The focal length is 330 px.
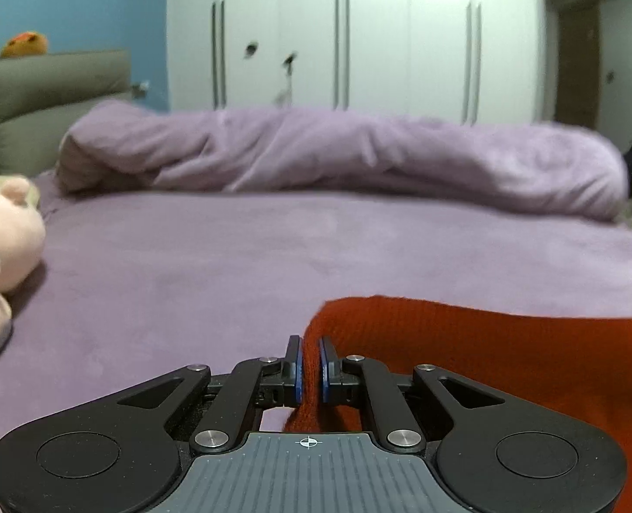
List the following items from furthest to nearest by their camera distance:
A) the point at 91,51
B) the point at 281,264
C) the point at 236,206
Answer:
1. the point at 91,51
2. the point at 236,206
3. the point at 281,264

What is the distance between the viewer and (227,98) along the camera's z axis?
6.374 feet

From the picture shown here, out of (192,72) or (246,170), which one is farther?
(192,72)

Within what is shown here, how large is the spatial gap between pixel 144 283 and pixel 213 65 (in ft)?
6.565

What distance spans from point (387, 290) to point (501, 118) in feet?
6.287

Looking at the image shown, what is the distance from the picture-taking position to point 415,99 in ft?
5.802

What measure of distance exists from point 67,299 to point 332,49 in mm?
1931

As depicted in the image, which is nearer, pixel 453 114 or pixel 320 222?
pixel 320 222

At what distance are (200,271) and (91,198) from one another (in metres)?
0.579

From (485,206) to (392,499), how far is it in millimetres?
729

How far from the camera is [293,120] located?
71.9 cm

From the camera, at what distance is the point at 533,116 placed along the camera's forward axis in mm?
1620

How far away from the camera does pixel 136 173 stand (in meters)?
0.736

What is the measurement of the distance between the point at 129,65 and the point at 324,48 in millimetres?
1129

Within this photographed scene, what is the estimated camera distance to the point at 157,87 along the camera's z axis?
1.830 m

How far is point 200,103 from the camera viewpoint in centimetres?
197.6

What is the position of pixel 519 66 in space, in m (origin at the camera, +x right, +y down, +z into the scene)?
(1.272, -1.190, 1.489)

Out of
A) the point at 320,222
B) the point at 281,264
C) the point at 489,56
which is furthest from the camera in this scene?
the point at 489,56

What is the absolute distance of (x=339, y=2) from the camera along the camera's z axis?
1.537 m

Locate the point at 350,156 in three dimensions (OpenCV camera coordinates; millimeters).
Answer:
(74, -210, 664)

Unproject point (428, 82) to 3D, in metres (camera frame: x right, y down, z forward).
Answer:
(0.685, -1.056, 1.698)

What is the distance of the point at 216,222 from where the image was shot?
57.5cm

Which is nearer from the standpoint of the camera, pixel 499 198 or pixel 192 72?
pixel 499 198
